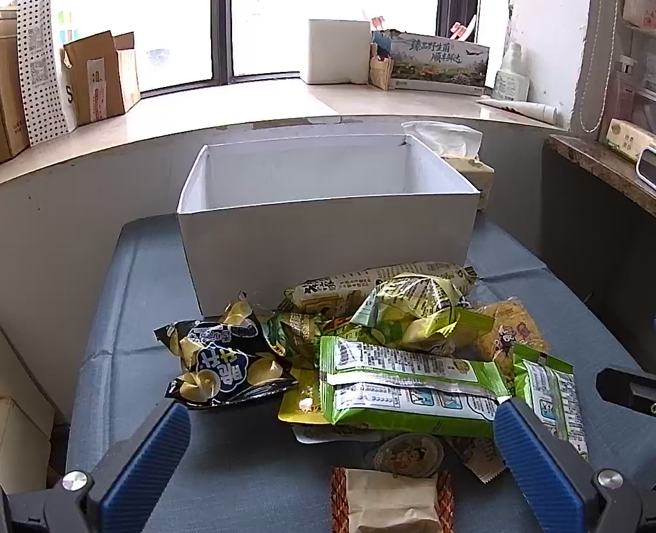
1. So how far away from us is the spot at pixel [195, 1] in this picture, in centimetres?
about 79.6 centimetres
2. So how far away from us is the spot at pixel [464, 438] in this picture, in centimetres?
about 23.9 centimetres
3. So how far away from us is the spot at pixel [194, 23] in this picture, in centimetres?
about 83.6 centimetres
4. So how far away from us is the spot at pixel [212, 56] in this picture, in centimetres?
about 89.2 centimetres
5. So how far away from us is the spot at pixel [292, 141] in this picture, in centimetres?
about 47.5 centimetres
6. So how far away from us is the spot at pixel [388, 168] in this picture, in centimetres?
about 51.7 centimetres
